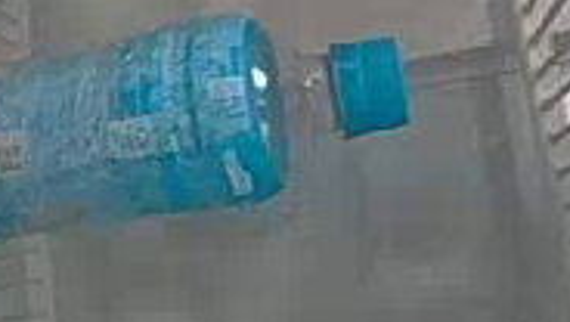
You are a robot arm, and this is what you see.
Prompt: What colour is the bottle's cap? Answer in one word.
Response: Blue

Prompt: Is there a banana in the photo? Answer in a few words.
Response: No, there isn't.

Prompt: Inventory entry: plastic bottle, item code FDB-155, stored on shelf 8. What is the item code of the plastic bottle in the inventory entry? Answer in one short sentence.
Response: The item code is FDB-155.

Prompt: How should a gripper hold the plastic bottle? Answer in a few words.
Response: Gently around its body, without crushing it.

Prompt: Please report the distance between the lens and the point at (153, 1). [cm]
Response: 39.9 cm.

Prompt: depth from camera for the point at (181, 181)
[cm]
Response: 21.1 cm.

